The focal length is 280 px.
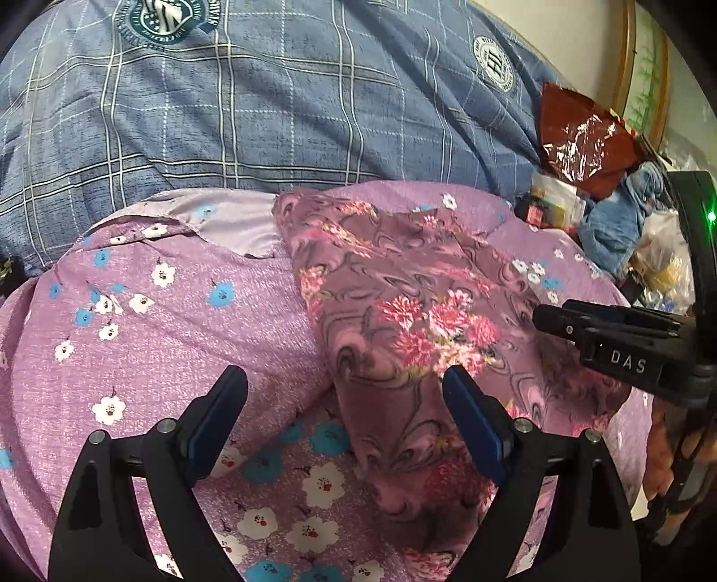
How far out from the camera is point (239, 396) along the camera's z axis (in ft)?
0.320

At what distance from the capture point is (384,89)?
278mm

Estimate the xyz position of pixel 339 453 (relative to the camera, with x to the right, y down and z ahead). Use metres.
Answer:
(-0.003, 0.088, 0.133)

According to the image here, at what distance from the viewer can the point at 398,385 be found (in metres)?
0.119

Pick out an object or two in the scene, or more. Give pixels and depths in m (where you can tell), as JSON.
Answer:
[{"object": "blue plaid blanket", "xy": [269, 103], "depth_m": 0.243}, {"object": "folded maroon floral garment", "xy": [417, 323], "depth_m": 0.143}, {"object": "dark red shiny packet", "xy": [578, 139]}]

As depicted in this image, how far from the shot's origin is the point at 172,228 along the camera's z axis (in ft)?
0.745

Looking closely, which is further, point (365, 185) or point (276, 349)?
point (365, 185)

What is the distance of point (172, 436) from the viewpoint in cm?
6.0

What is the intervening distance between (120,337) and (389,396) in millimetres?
192

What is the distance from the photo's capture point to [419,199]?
1.030 feet

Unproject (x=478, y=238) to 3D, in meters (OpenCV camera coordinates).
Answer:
(0.143, -0.058, 0.266)

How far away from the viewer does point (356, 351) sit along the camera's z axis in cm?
13.0

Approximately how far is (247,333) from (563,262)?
442mm

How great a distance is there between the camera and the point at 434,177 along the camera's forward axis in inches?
14.22

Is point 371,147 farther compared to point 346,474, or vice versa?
point 371,147

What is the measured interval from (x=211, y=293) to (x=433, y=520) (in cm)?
20.8

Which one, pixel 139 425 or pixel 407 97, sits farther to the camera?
pixel 407 97

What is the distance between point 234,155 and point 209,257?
119mm
